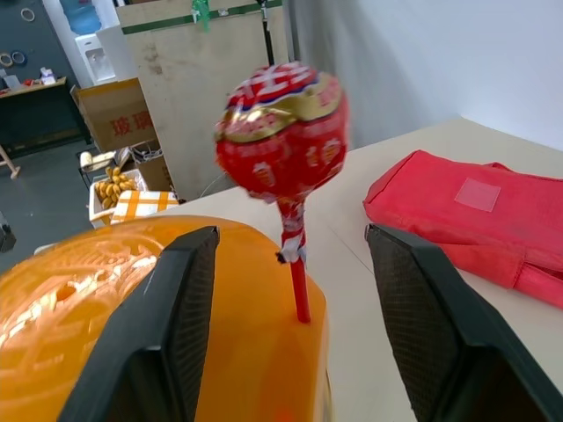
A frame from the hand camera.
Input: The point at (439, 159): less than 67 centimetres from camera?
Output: yep
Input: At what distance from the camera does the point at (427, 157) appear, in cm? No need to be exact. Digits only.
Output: 51
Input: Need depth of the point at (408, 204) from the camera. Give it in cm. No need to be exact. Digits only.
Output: 42
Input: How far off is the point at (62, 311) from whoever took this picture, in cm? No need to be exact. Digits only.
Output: 12
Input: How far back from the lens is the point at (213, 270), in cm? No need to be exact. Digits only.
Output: 9
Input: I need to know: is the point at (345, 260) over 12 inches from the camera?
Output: yep
